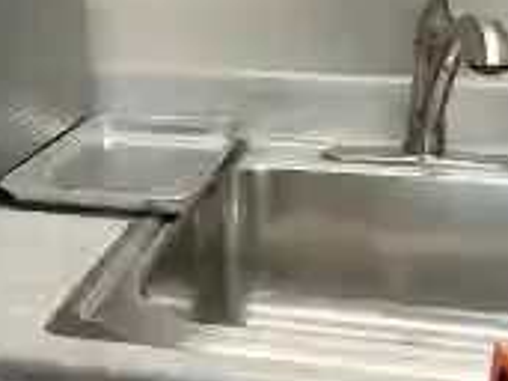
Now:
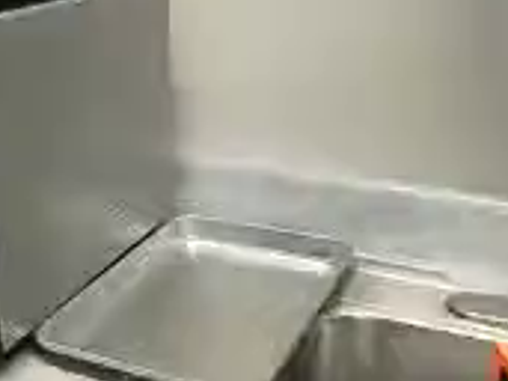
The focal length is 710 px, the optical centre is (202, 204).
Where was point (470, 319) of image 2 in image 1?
[342, 162]
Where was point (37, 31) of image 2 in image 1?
out of view
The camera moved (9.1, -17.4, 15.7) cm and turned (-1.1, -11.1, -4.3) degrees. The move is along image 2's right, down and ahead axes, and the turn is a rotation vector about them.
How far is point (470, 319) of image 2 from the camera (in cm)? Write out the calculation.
In image 1: (342, 162)
Lens distortion: small
With the camera's turn undone = (342, 162) rotated by (1.1, 11.1, 4.3) degrees = (496, 162)
Disparity in y = 162 - 319 = -157 px
Pixels from centre = 162 - 204 = -42 px
Depth = (focal length * move down - pixels from centre * move ahead) / disparity = (710 * (-17.4) - (-42) * 15.7) / (-157) = (-12354 - (-659.4)) / (-157) = -11694.6 / (-157) = 74.5 cm
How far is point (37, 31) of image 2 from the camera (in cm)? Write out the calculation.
In image 1: out of view, so can't triangulate
Depth by eye: about 60.9 cm
